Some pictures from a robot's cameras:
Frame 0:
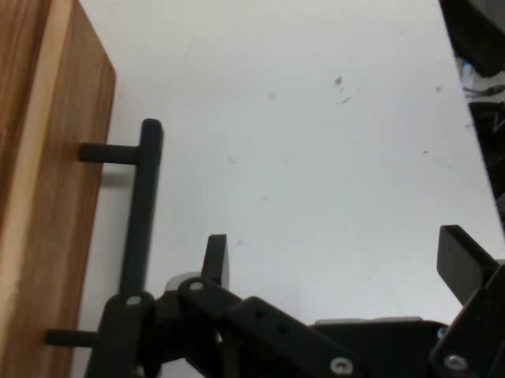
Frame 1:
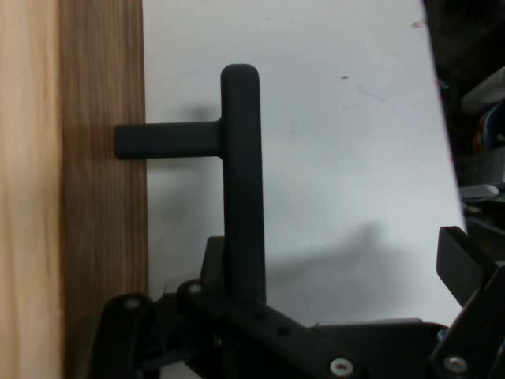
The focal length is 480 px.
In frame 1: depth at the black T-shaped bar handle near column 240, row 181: 16.0 centimetres
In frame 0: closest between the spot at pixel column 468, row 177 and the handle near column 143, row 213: The handle near column 143, row 213
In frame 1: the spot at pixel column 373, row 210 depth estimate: 23.5 centimetres
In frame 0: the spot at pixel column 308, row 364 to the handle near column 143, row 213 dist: 23.1 centimetres
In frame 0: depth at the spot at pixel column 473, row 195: 38.1 centimetres
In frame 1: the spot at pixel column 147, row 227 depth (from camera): 23.6 centimetres
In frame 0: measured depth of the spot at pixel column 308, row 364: 9.5 centimetres
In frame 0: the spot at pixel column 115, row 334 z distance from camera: 11.3 centimetres
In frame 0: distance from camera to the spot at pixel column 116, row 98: 41.0 centimetres
